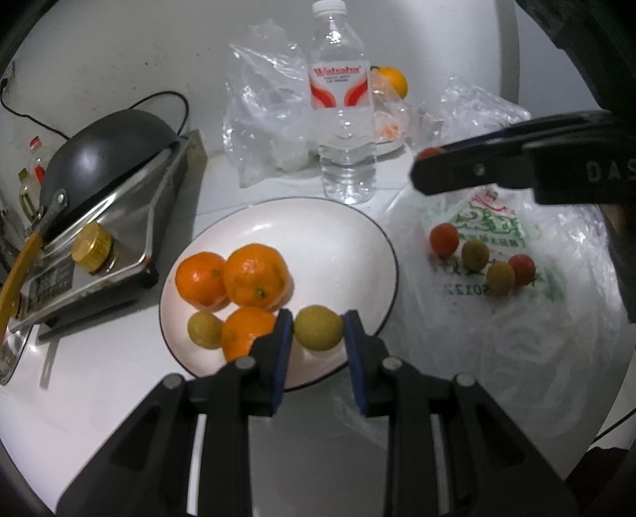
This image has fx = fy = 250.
Between the white plate located at column 358, row 235 and the small yellow fruit located at column 318, row 327, which is further from where the shot was taken?
A: the small yellow fruit
B: the white plate
B
What's the depth to pixel column 353, row 195?
A: 20.1 in
B: 39.8 in
C: 78.6 in
D: 10.2 in
D
Depth estimate for pixel column 494, row 206, please.
A: 32.3 in
B: 4.3 in
C: 16.5 in
D: 8.4 in
D
